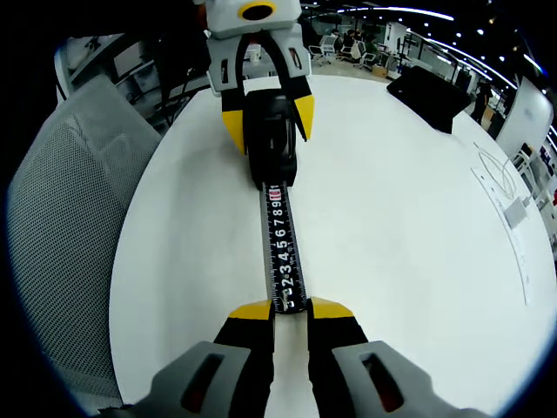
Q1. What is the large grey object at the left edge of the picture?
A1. It is the grey mesh part of a chair.

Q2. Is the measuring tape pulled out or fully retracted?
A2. pulled out

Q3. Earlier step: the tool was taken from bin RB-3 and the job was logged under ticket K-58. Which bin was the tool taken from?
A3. RB-3

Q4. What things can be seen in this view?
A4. tape measure, two grippers, white table, mesh chair, office chairs, ceiling lights, white cable

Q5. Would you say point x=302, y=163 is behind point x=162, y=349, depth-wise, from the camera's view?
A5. Yes

